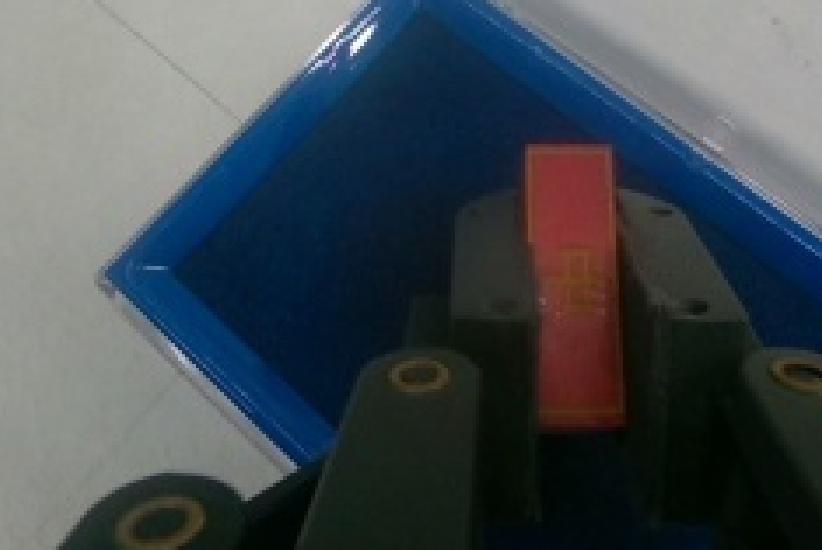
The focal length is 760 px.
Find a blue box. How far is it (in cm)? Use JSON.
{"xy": [271, 275], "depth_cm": 13.1}
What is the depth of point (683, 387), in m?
0.076
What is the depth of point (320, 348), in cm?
12.6
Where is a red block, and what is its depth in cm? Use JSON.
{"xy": [571, 169], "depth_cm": 9.6}
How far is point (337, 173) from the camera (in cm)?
13.6
